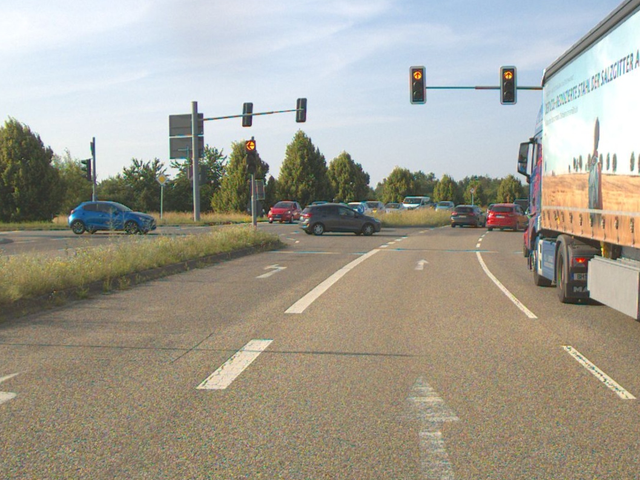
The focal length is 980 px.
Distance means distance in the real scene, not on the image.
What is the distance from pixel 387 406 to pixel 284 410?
0.78m

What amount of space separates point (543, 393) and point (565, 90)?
8830 millimetres

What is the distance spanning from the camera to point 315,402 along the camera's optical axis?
7734mm

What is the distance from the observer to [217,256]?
86.8 ft

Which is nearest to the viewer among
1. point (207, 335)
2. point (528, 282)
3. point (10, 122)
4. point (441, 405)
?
point (441, 405)

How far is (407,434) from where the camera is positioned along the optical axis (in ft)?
22.1

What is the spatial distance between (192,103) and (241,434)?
56.1 m

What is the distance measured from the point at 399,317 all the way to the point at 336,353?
3603 mm

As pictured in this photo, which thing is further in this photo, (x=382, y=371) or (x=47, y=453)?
(x=382, y=371)

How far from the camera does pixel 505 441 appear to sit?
641 centimetres

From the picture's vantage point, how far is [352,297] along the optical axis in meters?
16.6

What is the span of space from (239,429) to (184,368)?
257cm

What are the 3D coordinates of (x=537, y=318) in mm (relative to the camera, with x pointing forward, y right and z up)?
(13608, 3049, -1046)

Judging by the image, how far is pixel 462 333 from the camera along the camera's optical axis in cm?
1192

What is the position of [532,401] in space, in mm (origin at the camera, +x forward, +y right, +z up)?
(7766, 1699, -1228)

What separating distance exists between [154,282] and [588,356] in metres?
11.0

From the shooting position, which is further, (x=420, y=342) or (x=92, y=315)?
(x=92, y=315)

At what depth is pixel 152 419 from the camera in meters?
7.01

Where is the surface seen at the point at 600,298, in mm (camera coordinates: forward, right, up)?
(13227, 3846, -763)

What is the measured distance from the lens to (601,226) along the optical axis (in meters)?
12.9

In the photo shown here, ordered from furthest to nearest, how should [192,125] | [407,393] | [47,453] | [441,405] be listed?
[192,125] > [407,393] > [441,405] > [47,453]

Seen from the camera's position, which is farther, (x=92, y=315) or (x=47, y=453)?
(x=92, y=315)

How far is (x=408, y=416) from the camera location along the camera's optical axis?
7161mm
